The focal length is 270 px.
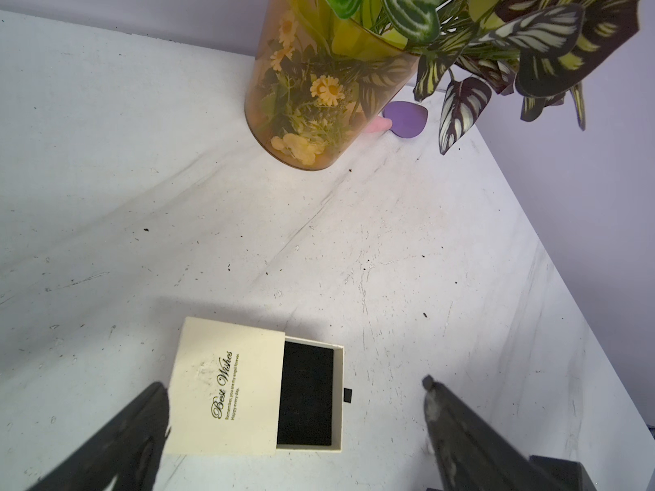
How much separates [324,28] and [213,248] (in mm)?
205

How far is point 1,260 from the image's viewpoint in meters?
0.175

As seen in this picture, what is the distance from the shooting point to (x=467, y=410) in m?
0.084

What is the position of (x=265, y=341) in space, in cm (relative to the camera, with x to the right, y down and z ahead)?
(-5.0, 7.2, 21.6)

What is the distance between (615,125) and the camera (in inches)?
21.29

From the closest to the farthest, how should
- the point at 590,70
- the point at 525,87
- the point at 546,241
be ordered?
the point at 590,70, the point at 525,87, the point at 546,241

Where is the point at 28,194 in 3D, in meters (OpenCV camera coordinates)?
(-0.240, -0.038, 0.196)

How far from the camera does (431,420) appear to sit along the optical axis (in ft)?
0.317

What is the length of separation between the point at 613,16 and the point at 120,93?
372 millimetres

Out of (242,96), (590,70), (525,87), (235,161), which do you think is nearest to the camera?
(590,70)

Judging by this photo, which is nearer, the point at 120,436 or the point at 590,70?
the point at 120,436

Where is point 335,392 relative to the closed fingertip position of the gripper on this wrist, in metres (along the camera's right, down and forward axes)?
(0.016, 0.068, 0.143)

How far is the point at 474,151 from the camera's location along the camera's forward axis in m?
0.613

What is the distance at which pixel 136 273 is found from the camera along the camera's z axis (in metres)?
0.217

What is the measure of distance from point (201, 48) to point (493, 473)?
451 millimetres

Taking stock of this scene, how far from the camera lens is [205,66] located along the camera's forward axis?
0.335 metres

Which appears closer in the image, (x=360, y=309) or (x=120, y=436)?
(x=120, y=436)

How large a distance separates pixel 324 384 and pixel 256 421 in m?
0.067

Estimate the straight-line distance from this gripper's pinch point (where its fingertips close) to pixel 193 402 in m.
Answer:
0.126

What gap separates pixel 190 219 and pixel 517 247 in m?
0.557

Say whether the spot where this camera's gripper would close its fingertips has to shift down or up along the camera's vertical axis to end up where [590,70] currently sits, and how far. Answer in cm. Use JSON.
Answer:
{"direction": "up", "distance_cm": 13.2}

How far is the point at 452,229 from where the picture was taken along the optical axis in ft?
1.530

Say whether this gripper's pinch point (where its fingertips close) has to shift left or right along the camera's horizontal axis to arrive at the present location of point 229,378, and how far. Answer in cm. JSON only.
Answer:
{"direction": "left", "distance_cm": 6.2}

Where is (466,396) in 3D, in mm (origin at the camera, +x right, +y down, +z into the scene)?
(163, 169, 349)

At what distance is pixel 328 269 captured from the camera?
0.316 metres

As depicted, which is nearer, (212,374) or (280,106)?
(212,374)

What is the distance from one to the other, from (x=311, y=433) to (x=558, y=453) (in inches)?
14.54
